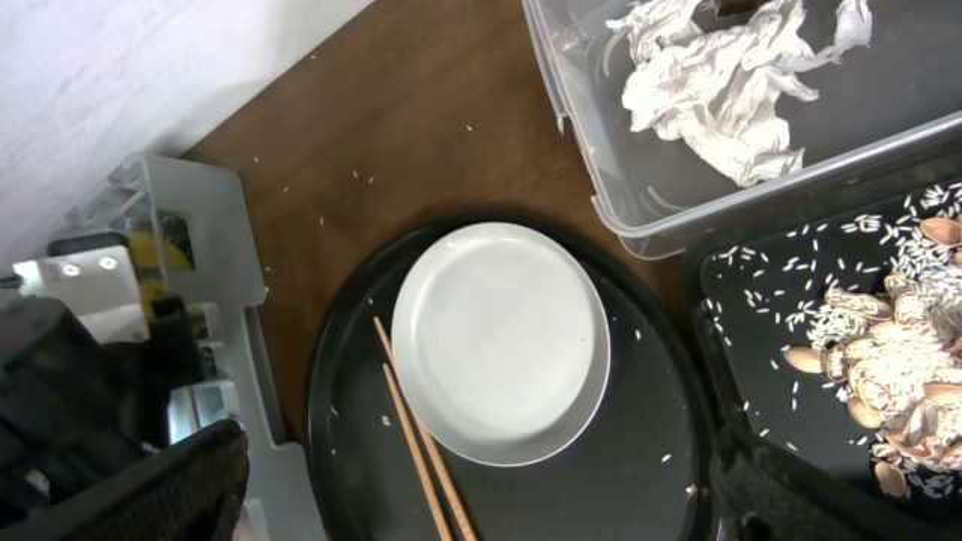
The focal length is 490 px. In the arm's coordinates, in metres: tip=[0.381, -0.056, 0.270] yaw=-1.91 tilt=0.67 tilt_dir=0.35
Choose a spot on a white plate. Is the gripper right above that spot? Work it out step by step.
White plate: pixel (499, 329)
Where the gripper would land: (658, 345)
Error right in the picture ~ -0.122 m
Error up in the picture ~ 0.008 m
Picture right, in the arm's axes = (cos(yaw), sin(yaw)) = (cos(-1.91), sin(-1.91)) = (-0.333, -0.943)
Picture up, in the arm's axes = (-sin(yaw), cos(yaw)) = (0.943, -0.333)
Move = error right * picture right + error up * picture up = -0.122 * (-0.333, -0.943) + 0.008 * (0.943, -0.333) = (0.048, 0.112) m
Target = tip + move = (0.381, -0.056) + (0.048, 0.112) = (0.429, 0.056) m
Distance to move = sqrt(0.048**2 + 0.112**2) = 0.122 m
Lined up (within 0.02 m)? 0.122 >= 0.02, so no
